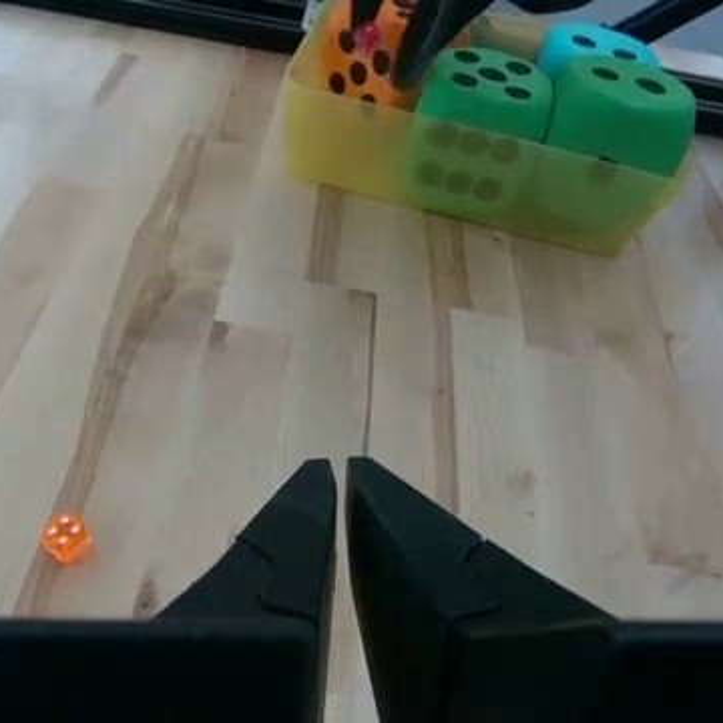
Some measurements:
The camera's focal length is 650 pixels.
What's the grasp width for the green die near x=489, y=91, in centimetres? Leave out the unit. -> 7.4
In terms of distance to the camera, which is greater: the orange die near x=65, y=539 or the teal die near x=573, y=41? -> teal die
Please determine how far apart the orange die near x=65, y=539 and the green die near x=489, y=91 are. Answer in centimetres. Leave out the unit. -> 33.8
